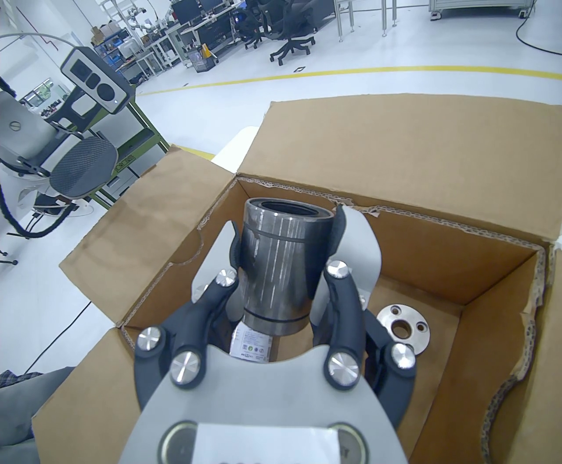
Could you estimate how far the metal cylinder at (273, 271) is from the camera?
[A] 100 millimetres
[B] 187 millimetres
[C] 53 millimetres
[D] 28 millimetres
A

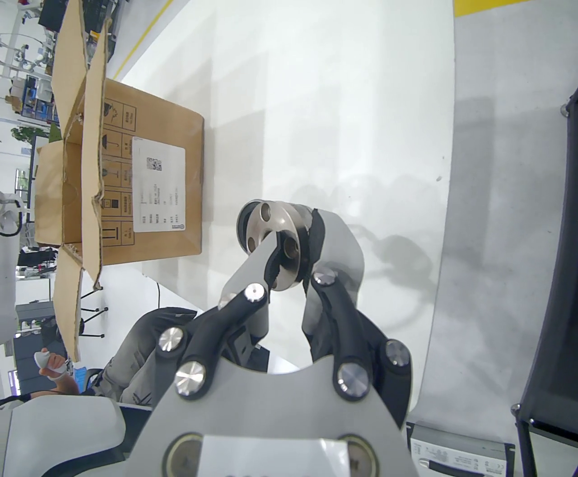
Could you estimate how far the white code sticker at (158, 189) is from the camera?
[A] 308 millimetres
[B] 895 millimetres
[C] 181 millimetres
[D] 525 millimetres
A

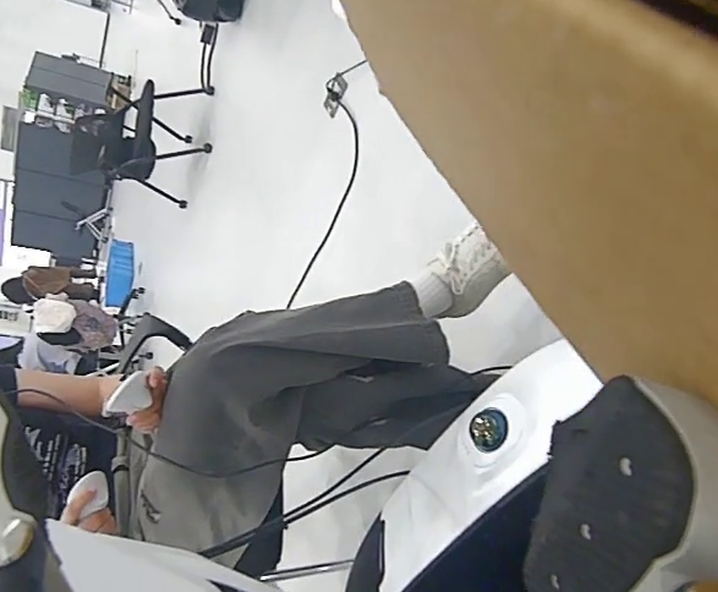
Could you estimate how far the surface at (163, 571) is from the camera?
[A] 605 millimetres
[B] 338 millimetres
B

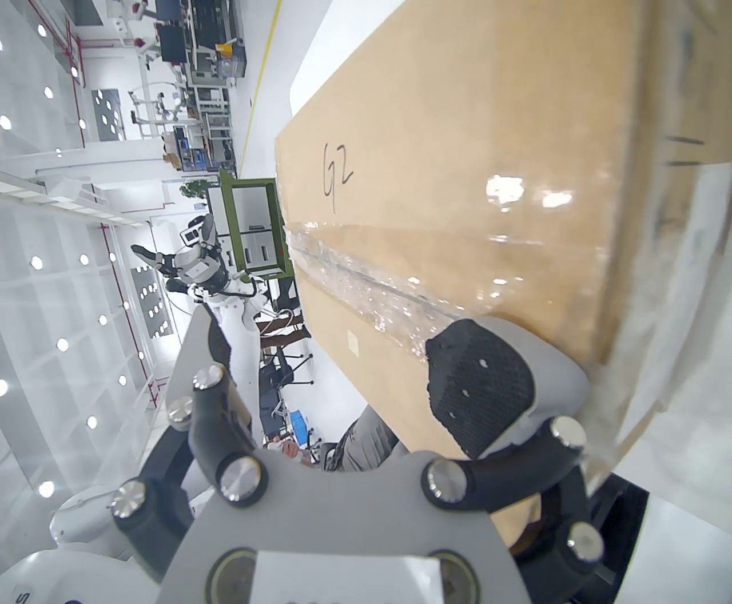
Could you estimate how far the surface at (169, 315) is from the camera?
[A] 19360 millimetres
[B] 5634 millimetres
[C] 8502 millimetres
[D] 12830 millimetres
B

